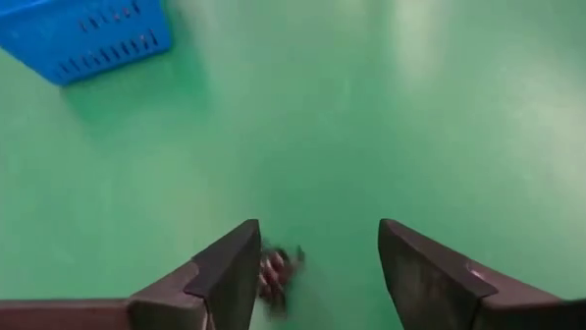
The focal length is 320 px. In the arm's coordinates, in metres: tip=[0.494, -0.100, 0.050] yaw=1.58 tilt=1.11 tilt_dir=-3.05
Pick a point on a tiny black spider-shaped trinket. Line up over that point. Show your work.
Tiny black spider-shaped trinket: at (276, 278)
Spot straight below the gripper: (325, 275)
Error right in the image ≈ -0.021 m
Error up in the image ≈ -0.001 m
Image right, in the arm's axes = (cos(yaw), sin(yaw)) = (cos(1.58), sin(1.58)) = (-0.009, 1.000)
Image up, in the arm's axes = (-sin(yaw), cos(yaw)) = (-1.000, -0.009)
Move = error right × image right + error up × image up = -0.021 × (-0.009, 1.000) + (-0.001) × (-1.000, -0.009) = (0.001, -0.021) m
New position = tip + move = (0.494, -0.100) + (0.001, -0.021) = (0.495, -0.121) m
Distance to move = √(0.001² + (-0.021)²) = 0.021 m
Lined up to begin with (within 0.02 m)? 0.021 ≥ 0.02, so no
